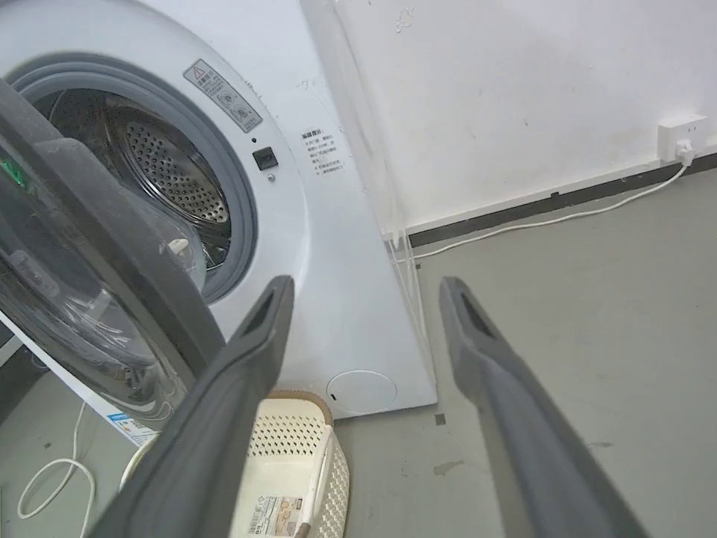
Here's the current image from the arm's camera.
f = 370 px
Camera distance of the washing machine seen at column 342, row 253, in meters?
Approximately 0.446m.

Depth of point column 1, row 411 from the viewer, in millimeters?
Approximately 1107mm.

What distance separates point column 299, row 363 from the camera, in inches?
Approximately 22.0in.

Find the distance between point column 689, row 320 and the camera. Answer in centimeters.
Approximately 60.2cm.

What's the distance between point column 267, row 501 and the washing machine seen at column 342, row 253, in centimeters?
Approximately 43.9cm.

